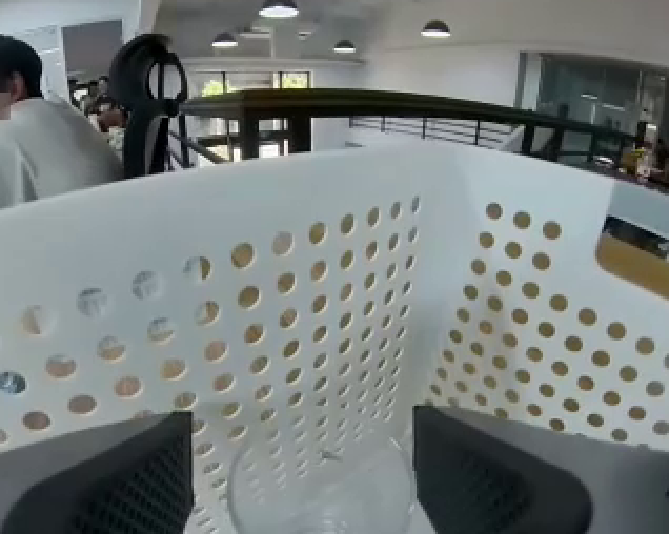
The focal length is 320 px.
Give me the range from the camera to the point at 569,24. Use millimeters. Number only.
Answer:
3748
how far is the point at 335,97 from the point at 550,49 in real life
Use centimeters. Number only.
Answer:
584.2
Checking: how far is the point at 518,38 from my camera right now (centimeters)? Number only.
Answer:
443.6
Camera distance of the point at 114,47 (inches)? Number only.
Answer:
132.6
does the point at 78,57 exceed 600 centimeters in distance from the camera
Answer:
no
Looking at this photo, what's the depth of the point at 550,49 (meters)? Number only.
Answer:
4.150
